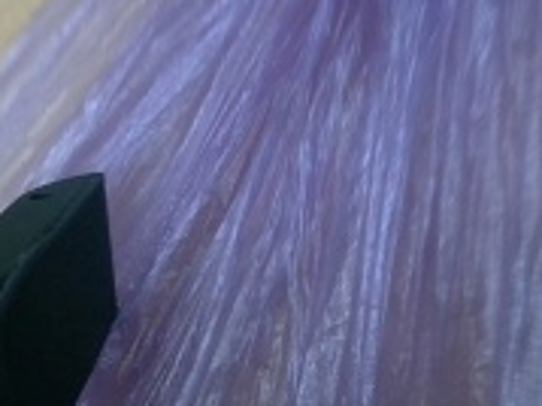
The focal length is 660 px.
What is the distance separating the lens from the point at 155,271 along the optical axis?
0.098m

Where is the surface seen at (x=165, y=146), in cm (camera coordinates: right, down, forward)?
(-1.7, -0.9, 10.6)

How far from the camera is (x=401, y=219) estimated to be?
9.8cm

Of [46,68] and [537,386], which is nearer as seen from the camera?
[537,386]

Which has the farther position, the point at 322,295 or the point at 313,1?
the point at 313,1

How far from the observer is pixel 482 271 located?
9.4cm

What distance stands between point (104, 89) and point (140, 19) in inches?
0.69

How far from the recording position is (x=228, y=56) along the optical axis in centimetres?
11.5

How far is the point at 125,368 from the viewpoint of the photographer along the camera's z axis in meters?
0.092

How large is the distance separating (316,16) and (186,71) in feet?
0.082

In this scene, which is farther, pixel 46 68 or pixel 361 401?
pixel 46 68

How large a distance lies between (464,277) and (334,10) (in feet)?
0.175

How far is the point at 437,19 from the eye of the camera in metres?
0.114

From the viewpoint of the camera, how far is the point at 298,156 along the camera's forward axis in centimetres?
10.4

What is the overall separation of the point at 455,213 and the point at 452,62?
1.10 inches

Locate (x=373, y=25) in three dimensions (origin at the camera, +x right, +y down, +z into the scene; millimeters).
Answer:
(18, -31, 115)

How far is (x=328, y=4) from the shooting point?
0.118 m

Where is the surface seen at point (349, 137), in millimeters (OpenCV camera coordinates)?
(13, -10, 104)

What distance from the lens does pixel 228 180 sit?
10.3 cm
